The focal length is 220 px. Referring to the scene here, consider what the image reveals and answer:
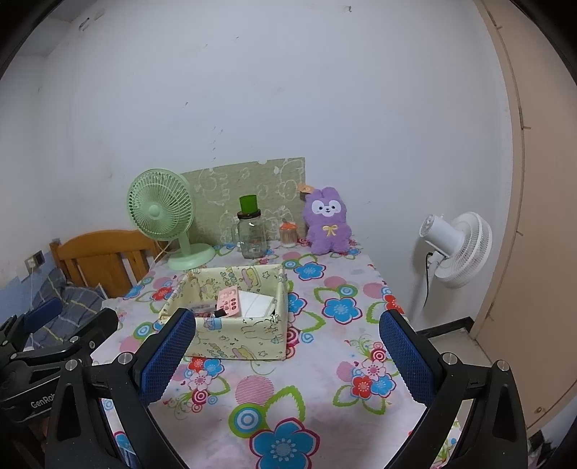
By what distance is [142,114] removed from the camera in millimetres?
595

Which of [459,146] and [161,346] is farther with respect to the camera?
[459,146]

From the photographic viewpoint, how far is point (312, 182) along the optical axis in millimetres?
724

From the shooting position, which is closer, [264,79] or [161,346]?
[161,346]

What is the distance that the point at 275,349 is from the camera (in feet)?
1.02

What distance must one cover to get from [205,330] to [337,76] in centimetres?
80.0

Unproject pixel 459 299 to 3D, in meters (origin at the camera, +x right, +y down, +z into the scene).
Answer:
(0.981, 0.298, 0.953)

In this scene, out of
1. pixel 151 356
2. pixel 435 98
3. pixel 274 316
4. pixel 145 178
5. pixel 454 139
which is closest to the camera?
pixel 151 356

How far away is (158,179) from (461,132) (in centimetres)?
111.1

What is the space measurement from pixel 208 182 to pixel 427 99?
0.89 meters

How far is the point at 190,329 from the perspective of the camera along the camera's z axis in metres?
0.10

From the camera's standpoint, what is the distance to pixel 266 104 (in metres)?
0.62

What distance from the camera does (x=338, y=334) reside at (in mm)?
367

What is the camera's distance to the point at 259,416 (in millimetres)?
234

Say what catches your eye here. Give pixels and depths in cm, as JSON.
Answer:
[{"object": "purple plush bunny", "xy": [327, 222], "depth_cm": 64.9}, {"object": "pale yellow fabric box", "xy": [238, 339], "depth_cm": 30.2}]

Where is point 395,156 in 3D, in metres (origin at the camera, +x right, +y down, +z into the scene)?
(0.389, -0.325, 0.679)

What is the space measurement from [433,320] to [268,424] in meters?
1.16

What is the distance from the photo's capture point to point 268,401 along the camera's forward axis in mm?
257
